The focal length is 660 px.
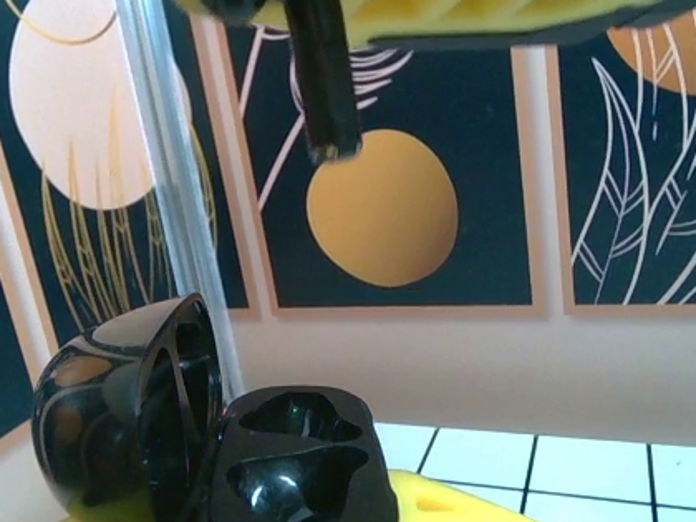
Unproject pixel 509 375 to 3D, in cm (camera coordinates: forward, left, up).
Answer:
(74.8, -17.9, -12.8)

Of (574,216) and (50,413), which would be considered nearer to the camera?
(50,413)

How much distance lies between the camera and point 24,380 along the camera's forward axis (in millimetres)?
603

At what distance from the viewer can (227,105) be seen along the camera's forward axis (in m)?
0.770

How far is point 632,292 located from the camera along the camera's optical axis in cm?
67.8

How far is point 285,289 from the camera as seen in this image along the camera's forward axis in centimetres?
82.3

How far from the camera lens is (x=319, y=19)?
6.9 cm

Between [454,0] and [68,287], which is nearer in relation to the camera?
[454,0]

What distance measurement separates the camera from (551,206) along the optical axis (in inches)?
26.81

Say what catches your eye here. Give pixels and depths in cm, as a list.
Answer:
- black charging case (299,483): 7.4 cm
- black earbud (320,48): 7.0 cm

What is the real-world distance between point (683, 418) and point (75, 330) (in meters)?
0.634

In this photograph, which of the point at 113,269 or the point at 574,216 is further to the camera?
the point at 113,269

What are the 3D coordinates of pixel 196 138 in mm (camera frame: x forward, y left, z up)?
(799, 188, 152)

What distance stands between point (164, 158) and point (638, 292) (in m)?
0.551

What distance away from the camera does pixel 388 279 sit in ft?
2.521

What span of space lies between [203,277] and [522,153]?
418 mm

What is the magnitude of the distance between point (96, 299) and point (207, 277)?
0.560 ft

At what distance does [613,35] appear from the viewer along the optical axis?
2.020 ft
